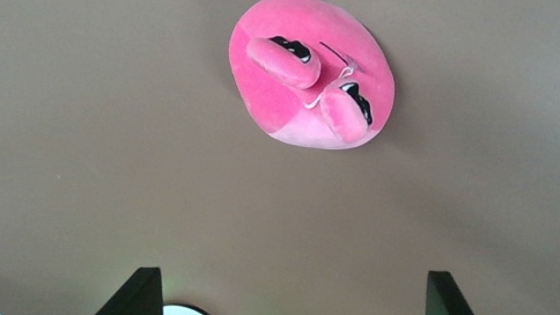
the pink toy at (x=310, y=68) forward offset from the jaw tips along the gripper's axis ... 201 mm
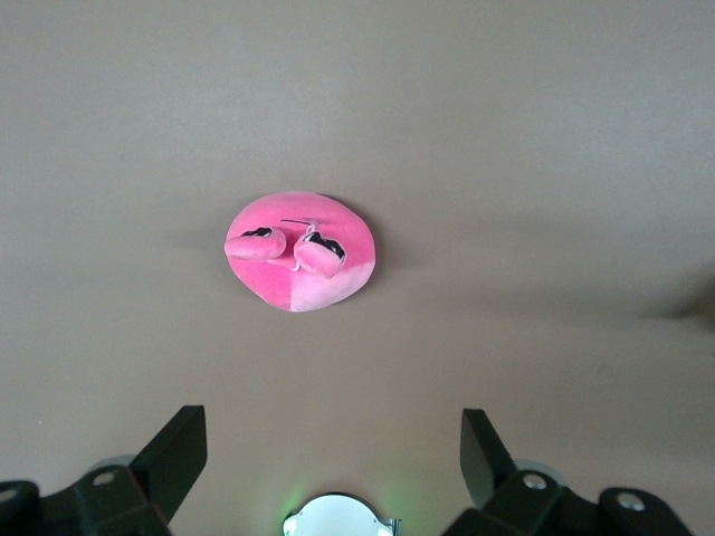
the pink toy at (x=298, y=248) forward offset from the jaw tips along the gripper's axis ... 274 mm
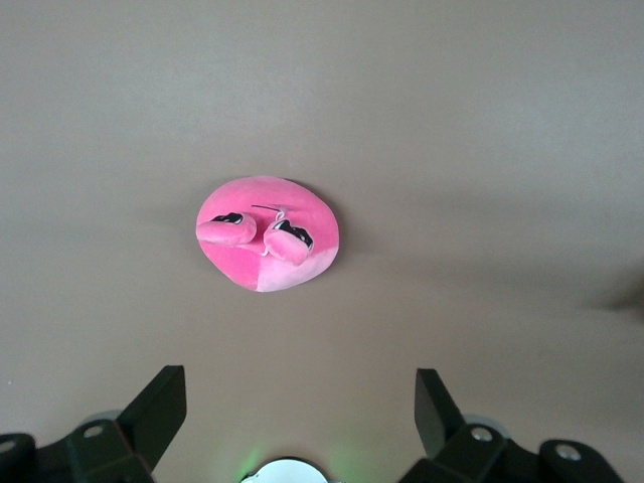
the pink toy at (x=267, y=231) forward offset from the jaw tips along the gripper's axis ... 249 mm
